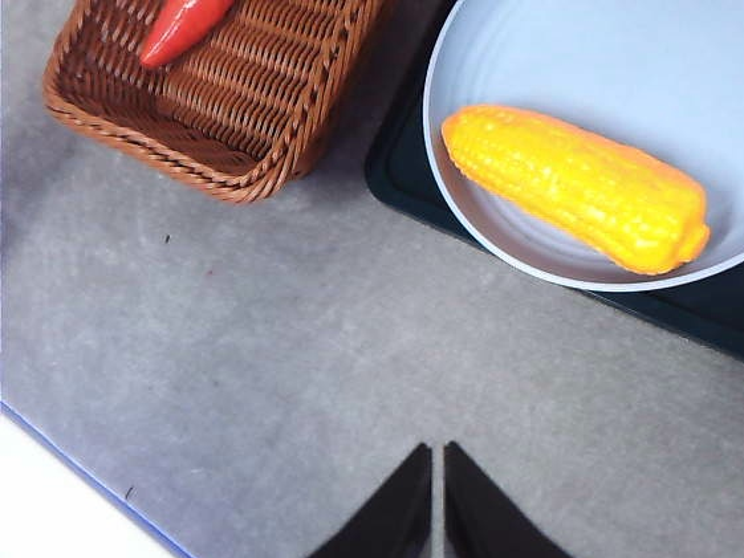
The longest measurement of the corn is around 0.135 metres.
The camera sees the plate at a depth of 0.324 metres.
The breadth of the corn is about 0.046 metres.
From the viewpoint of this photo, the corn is 0.262 metres away.
